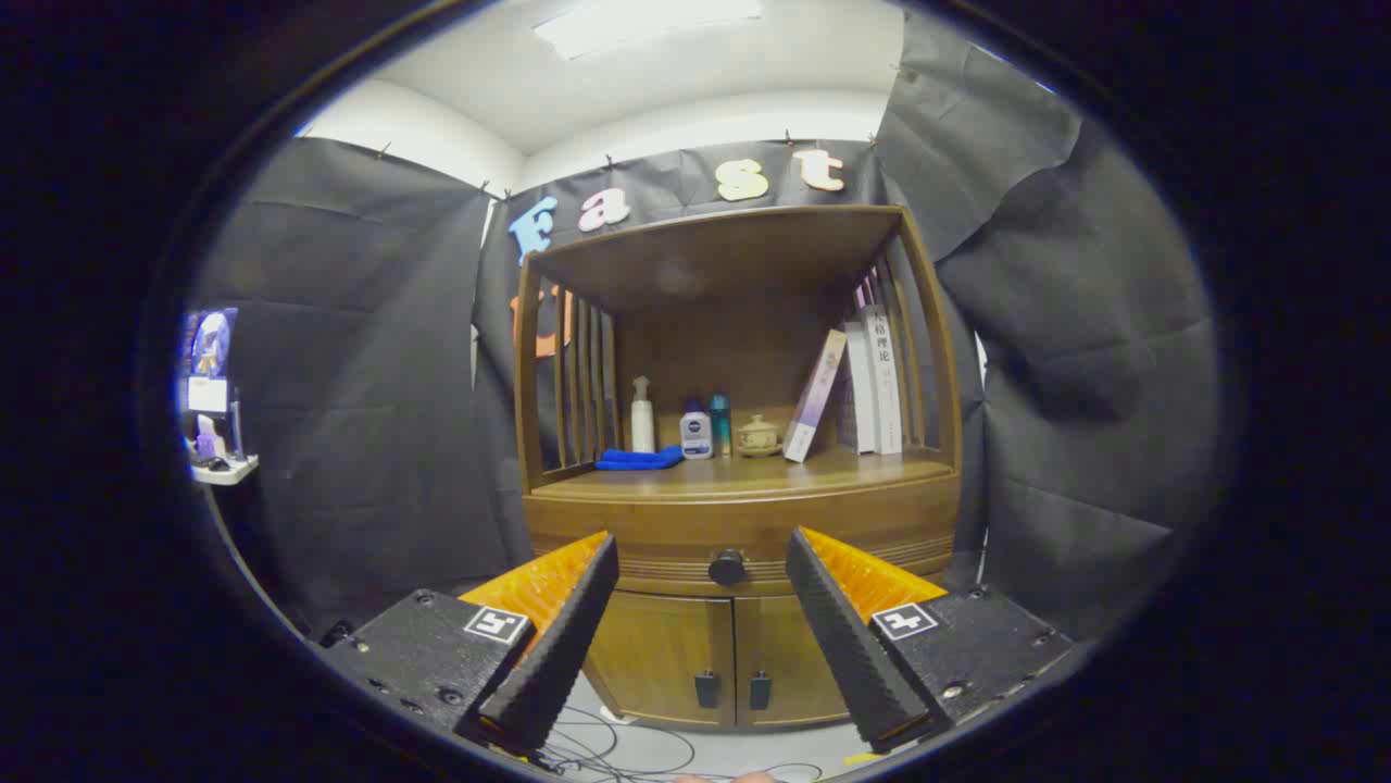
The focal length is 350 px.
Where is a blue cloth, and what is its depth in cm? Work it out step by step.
Pixel: (621, 460)
Edges: (597, 461), (682, 456)
Apparent size = √((682 − 597)² + (461 − 456)²) = 85 px
True size ≈ 15.2 cm
Distance = focal length × true size / apparent size = 350 × 15.2 / 85 = 62.6 cm
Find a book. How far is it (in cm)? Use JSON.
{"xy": [828, 362], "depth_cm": 52.0}
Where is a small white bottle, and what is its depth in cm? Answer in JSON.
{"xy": [698, 444], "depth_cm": 68.0}
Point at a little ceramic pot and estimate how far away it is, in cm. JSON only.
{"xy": [755, 442], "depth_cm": 62.6}
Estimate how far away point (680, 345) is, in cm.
73.6
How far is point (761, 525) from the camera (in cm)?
34.9
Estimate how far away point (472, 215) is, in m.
1.07
